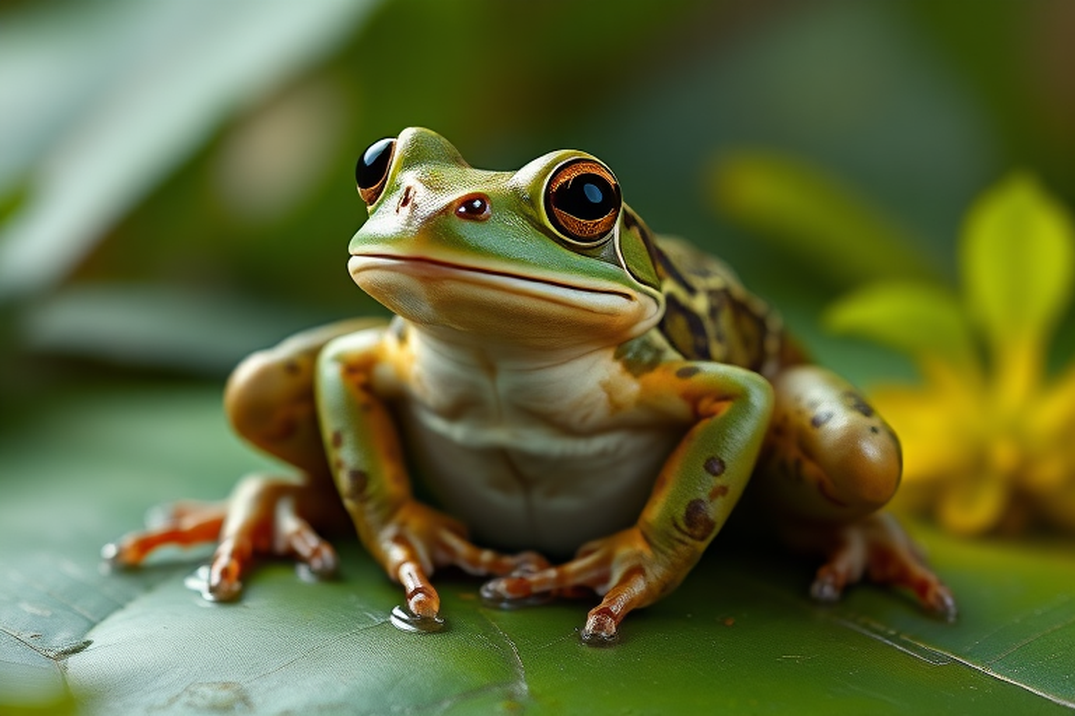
Tell me if the frog at (545,407) is nearer to the camera than 3 inches. Answer in JSON.
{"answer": false}
Where along the depth axis is the spot at pixel (861,526), counting from the camera? (Unit: inches) Answer in JSON.
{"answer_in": 5.5}
depth from camera for the spot at pixel (1001,460)
(Unit: inches) Answer in JSON.
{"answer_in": 5.8}
10 inches: is the spot at pixel (678,416) farther than that from the camera? Answer in JSON.
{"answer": false}
Tell me how far into the scene the spot at pixel (381,488) sits, measured from the camera. (Unit: inches) Answer in JSON.
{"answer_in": 5.3}
